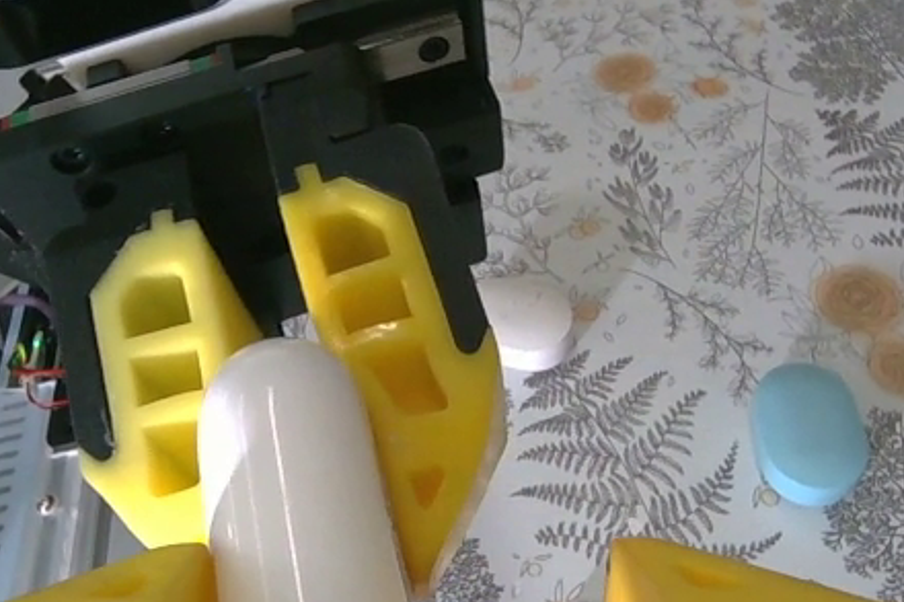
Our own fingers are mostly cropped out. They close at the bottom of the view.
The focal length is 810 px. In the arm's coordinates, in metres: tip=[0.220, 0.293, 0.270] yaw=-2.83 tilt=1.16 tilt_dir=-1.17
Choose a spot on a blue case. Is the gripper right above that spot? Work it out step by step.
Blue case: pixel (810, 434)
Where the gripper would land: (414, 580)
Error right in the image ≈ 0.123 m
Error up in the image ≈ 0.127 m
Image right, in the arm's axes = (cos(yaw), sin(yaw)) = (cos(-2.83), sin(-2.83)) = (-0.952, -0.307)
Image up, in the arm's axes = (-sin(yaw), cos(yaw)) = (0.307, -0.952)
Move = error right * image right + error up * image up = 0.123 * (-0.952, -0.307) + 0.127 * (0.307, -0.952) = (-0.078, -0.159) m
Goal = tip + move = (0.220, 0.293) + (-0.078, -0.159) = (0.142, 0.134) m
Distance to move = sqrt((-0.078)^2 + (-0.159)^2) = 0.177 m
Lined up (within 0.02 m)? 0.177 >= 0.02, so no
